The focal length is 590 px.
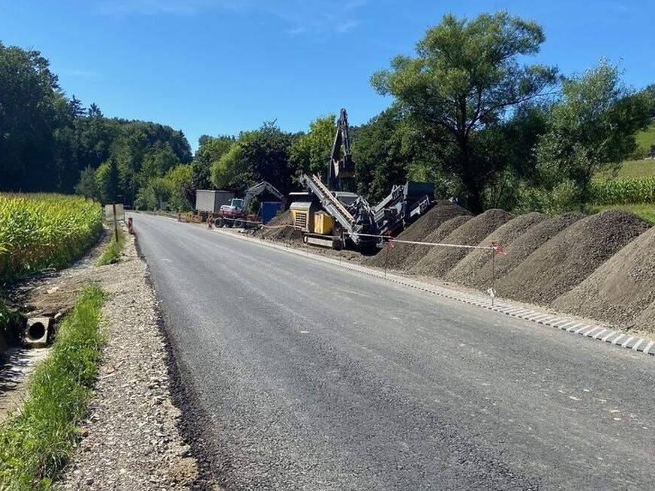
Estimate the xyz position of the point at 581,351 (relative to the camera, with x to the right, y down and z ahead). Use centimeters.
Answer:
(356, 149, 834)

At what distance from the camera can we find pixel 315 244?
1177 inches

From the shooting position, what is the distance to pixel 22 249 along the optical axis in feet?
55.8

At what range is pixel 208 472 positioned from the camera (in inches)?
174

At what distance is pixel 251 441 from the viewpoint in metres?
5.04

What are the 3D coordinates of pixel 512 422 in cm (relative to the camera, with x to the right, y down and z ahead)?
(168, 162, 540)

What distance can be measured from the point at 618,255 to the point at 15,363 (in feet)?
39.0

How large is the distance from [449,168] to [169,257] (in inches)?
644

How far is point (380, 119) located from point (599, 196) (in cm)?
2420

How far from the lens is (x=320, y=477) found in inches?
171

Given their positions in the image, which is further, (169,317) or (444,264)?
(444,264)

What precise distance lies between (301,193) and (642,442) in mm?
29899

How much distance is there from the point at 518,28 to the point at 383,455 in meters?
30.5

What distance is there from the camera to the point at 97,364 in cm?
764

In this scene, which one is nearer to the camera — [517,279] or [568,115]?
[517,279]

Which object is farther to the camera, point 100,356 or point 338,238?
point 338,238

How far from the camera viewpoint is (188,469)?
447 cm

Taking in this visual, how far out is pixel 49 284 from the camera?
16.4m

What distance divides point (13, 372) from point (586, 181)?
819 inches

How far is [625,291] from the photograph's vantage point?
11.2 meters

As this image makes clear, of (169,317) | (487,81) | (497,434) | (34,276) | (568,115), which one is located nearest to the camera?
(497,434)

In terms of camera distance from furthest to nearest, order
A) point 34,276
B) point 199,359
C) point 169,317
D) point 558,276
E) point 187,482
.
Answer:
point 34,276
point 558,276
point 169,317
point 199,359
point 187,482

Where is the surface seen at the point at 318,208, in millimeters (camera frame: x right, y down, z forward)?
(-499, -2031, 31693)
